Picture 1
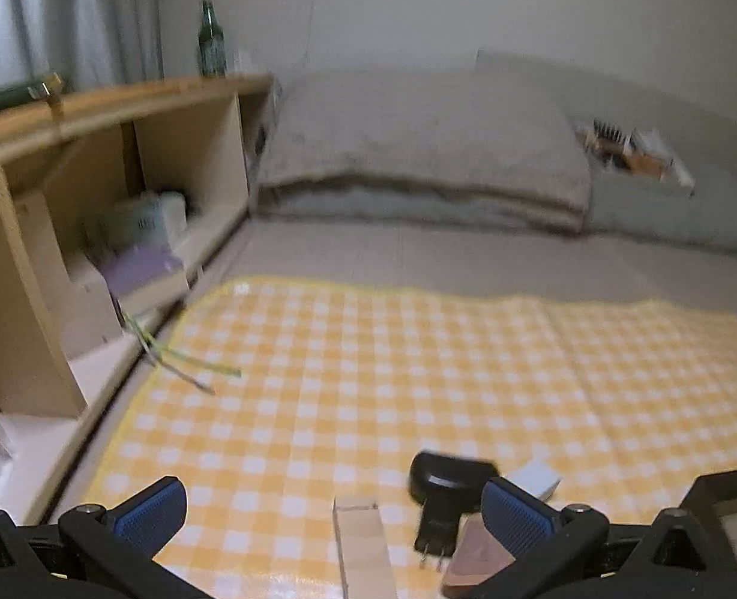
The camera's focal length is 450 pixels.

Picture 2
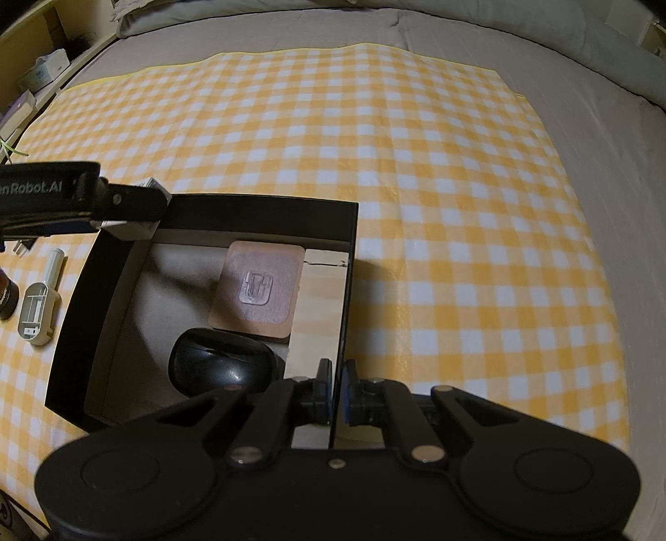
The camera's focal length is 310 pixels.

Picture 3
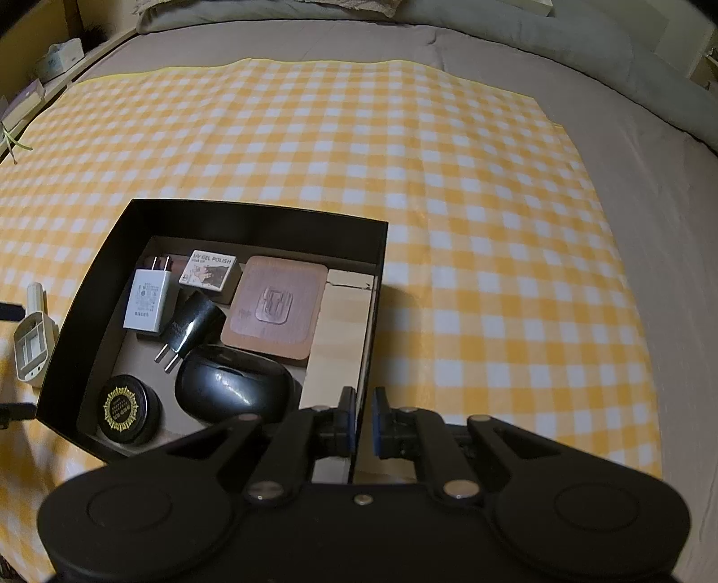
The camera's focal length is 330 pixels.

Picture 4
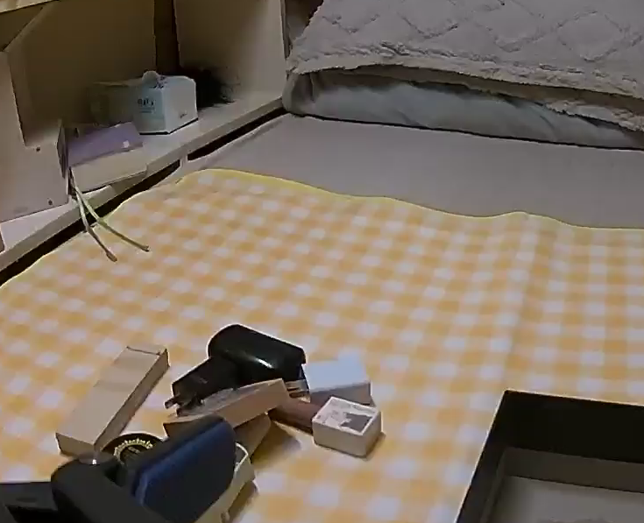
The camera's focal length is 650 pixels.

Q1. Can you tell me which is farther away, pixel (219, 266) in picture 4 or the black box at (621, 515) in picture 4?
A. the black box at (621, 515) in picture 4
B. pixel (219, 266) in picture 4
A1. B. pixel (219, 266) in picture 4

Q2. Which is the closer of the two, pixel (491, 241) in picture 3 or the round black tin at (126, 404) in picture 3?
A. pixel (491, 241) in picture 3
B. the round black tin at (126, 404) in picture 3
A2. B. the round black tin at (126, 404) in picture 3

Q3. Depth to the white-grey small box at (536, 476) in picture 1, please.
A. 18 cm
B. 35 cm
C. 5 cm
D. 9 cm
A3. B. 35 cm

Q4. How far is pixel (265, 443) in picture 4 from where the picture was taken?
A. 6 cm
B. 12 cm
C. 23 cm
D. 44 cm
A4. D. 44 cm

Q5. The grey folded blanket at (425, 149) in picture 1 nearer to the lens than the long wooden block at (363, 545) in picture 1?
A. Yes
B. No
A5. B. No

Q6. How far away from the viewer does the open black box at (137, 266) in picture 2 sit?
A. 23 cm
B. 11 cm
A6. A. 23 cm

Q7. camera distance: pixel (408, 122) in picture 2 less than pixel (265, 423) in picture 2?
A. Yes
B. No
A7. B. No

